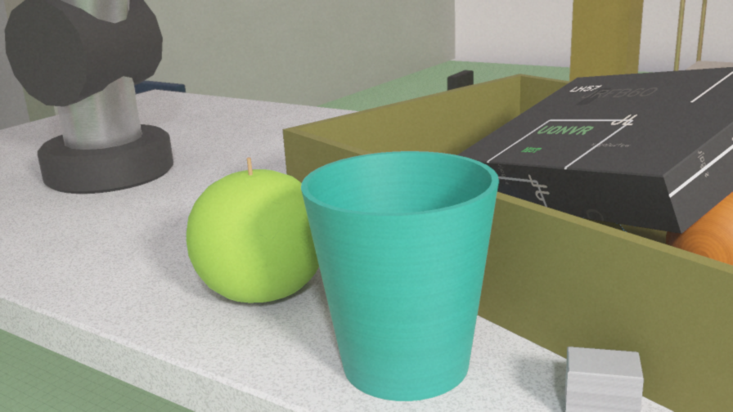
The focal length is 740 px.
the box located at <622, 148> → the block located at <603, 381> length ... 15 centimeters
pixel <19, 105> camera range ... 254 centimeters
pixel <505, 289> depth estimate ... 40 centimeters
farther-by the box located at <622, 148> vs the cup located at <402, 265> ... 10 centimeters
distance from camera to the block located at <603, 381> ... 32 centimeters
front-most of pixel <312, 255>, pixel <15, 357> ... Pixel <312, 255>
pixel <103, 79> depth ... 64 centimeters
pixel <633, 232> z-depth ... 52 centimeters
